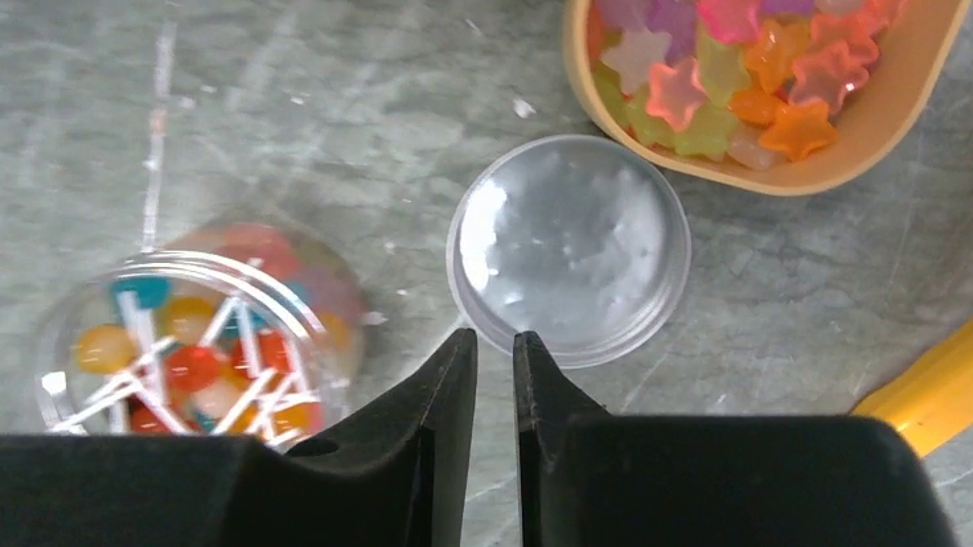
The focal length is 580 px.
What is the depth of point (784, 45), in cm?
17.8
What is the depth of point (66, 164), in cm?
19.4
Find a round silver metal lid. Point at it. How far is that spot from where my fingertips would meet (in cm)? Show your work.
Where the fingertips would meet: at (495, 343), depth: about 14.9 cm
Round silver metal lid: at (567, 256), depth: about 21.4 cm
Forward = object depth - fingertip depth = 21.4 - 14.9 = 6.5 cm
Right of the fingertips: about 2.4 cm
Down from the fingertips: about -2.4 cm
Distance = sqrt(forward^2 + right^2 + down^2) = sqrt(6.5^2 + 2.4^2 + (-2.4)^2) = 7.3 cm
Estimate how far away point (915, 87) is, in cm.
15.9
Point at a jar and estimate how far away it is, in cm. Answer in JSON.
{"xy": [201, 342], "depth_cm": 16.5}
